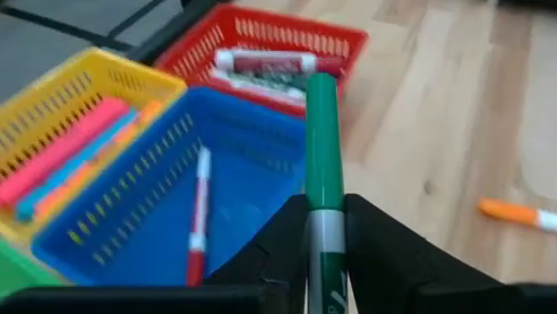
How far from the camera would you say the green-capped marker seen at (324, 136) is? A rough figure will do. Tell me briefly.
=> Around 0.11 m.
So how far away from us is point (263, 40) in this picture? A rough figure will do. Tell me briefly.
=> That's 0.37 m.
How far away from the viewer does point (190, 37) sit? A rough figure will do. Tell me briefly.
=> I'd say 0.33 m.
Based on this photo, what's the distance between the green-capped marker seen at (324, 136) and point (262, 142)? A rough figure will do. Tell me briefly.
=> Straight line: 0.17 m.
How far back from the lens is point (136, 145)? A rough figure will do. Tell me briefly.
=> I'd say 0.25 m.
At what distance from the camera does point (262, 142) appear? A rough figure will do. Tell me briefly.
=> Looks like 0.28 m.
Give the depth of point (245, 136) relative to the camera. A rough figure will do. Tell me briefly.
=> The camera is 0.29 m from point (245, 136).
